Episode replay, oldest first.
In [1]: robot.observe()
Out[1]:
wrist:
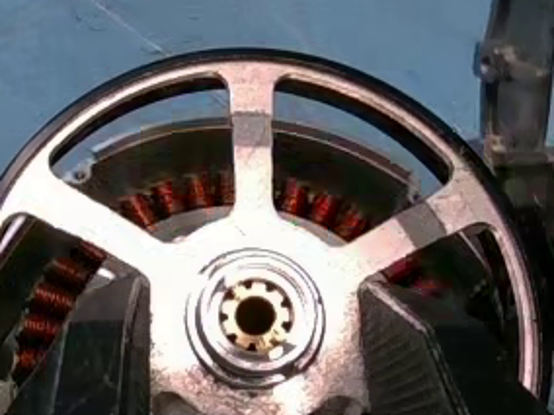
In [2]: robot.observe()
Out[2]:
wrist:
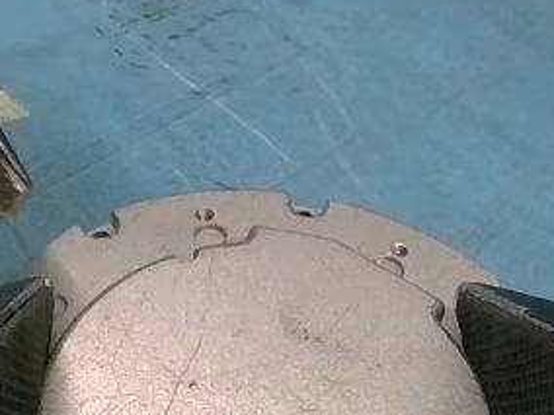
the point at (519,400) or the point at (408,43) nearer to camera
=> the point at (519,400)
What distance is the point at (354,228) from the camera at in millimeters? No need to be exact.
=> 122 mm
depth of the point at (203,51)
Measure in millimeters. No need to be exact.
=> 226 mm
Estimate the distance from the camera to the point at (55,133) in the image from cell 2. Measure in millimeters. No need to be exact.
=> 186 mm
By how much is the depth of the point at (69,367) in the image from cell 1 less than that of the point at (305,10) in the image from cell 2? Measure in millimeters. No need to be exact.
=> 184 mm
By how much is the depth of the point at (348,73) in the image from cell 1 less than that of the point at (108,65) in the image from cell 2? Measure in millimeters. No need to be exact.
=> 96 mm
